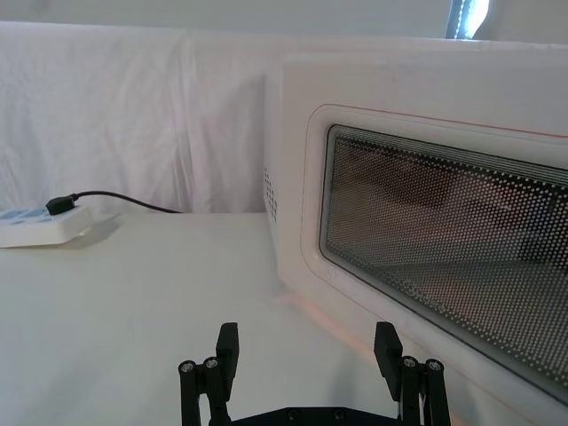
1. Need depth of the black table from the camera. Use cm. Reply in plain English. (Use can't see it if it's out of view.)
can't see it
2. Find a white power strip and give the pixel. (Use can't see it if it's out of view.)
<40, 226>
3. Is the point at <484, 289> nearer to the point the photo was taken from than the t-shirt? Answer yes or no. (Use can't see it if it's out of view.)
can't see it
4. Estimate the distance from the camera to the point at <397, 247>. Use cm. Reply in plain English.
Maybe 26.5 cm.
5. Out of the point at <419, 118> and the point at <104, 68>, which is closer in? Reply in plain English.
The point at <419, 118> sits closer.
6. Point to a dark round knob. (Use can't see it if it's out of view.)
can't see it
